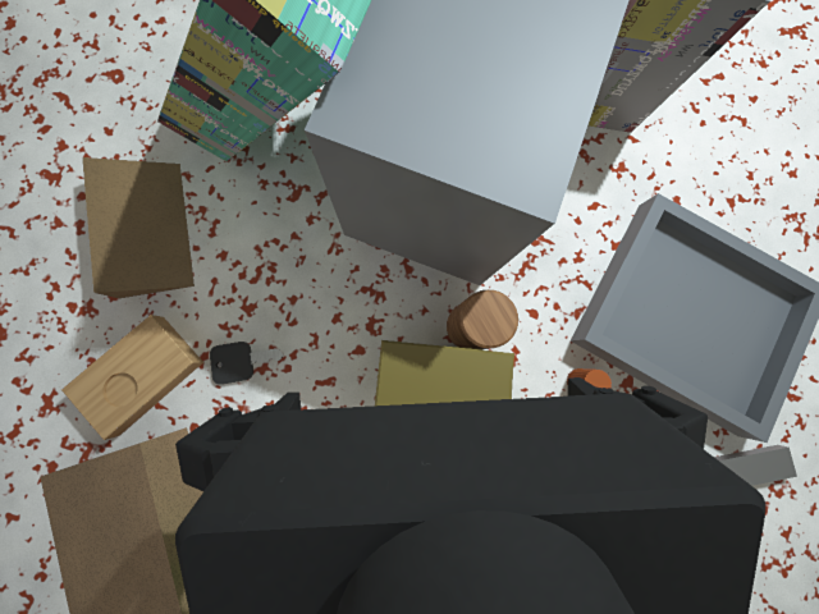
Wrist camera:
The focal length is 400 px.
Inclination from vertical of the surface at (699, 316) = 90°
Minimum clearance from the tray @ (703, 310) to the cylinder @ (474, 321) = 2.1 inches
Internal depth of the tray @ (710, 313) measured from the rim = 0.5 inches
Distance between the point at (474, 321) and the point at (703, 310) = 6.9 inches
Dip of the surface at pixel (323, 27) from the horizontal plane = 37°
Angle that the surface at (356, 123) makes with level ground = 0°
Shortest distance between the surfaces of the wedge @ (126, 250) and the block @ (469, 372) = 5.2 inches
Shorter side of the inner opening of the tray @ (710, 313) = 3.8 inches
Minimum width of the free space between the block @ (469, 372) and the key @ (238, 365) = 2.6 inches
